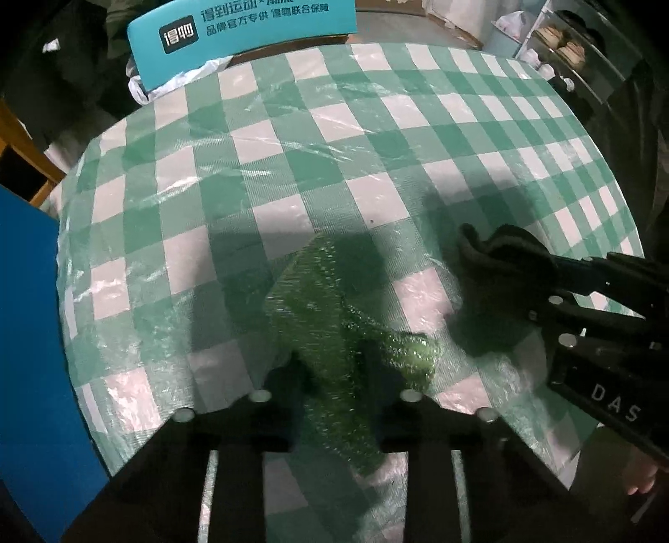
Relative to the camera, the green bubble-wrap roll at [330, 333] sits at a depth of 4.2 in.
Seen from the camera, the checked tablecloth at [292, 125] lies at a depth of 6.0 in.
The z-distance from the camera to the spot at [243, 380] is 4.7 in.
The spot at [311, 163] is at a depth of 5.9 in.
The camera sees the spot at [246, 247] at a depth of 5.3 in.
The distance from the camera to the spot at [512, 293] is 4.0 in.
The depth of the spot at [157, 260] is 4.9 in.
